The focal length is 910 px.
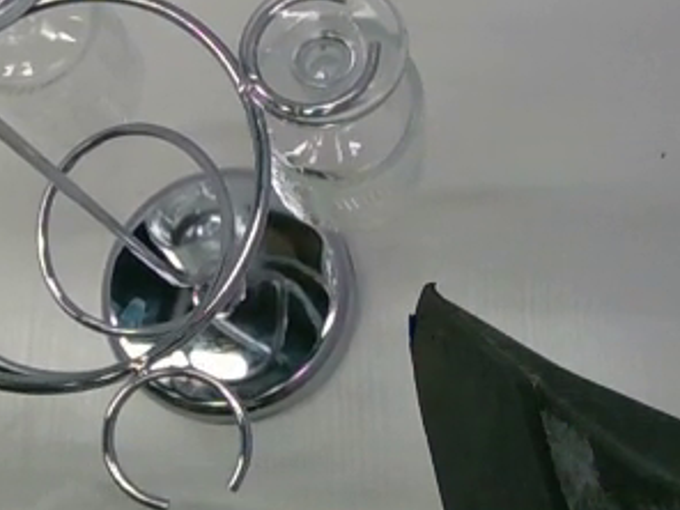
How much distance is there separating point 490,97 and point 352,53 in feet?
0.820

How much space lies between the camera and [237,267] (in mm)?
295

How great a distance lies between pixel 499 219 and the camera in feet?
1.717

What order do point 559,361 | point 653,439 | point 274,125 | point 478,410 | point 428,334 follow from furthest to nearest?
point 559,361 > point 274,125 > point 428,334 > point 478,410 > point 653,439

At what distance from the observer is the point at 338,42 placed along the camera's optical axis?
307 mm

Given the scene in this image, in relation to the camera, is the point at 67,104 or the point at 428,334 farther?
the point at 67,104

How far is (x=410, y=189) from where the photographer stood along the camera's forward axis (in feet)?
1.745

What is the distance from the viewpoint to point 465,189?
529 mm

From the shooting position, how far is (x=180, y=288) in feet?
1.669

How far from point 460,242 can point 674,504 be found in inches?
17.65

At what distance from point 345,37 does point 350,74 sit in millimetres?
13

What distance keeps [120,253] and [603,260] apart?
0.884ft

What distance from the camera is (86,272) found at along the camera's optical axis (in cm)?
53.8

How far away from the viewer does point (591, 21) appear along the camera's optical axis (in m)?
0.546

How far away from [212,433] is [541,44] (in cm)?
29.4

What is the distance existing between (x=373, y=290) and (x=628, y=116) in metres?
0.172

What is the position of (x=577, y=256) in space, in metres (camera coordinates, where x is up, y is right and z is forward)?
(0.000, 0.126, 0.515)

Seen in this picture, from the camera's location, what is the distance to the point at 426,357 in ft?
0.478

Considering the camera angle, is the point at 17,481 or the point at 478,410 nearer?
the point at 478,410

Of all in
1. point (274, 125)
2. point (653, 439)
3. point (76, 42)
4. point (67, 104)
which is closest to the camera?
point (653, 439)

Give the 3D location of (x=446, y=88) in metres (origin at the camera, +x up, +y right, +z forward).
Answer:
(0.099, 0.062, 0.545)

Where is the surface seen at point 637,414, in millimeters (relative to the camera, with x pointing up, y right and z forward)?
(-17, 31, 103)

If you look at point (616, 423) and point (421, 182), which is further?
point (421, 182)
